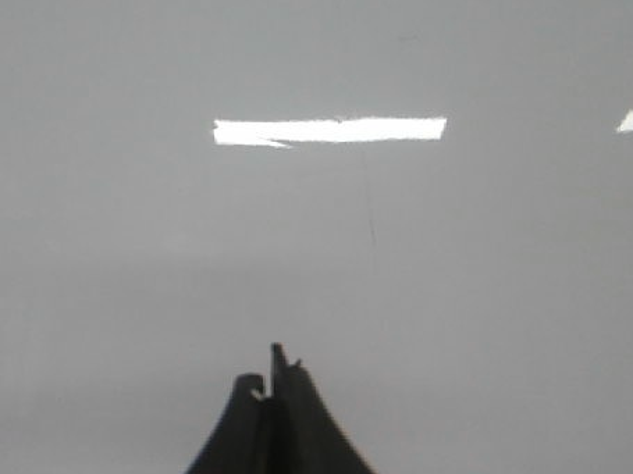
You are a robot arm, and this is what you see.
does the camera sit more than 0.7 m from pixel (121, 28)
Answer yes or no.

no

dist pixel (399, 68) to the whiteboard @ (32, 268) (meters)? A rough figure will do. Digits only.

0.21

Find the depth of the whiteboard @ (32, 268). In meters, please. A rough figure will do. Digits only.

0.34

How far into the scene is pixel (399, 68), counting from the camera (meters)? A rough figure will do. Digits only.

0.35

Can you tell how far pixel (146, 314) is from the camera (meters)? A rough figure will do. Digits only.

0.35

Estimate depth: pixel (145, 388). In meters, please. A rough figure will do. Digits only.

0.35

What is the distance between the camera and pixel (589, 53) (meters)? A rough figure will do. Digits only.

0.35

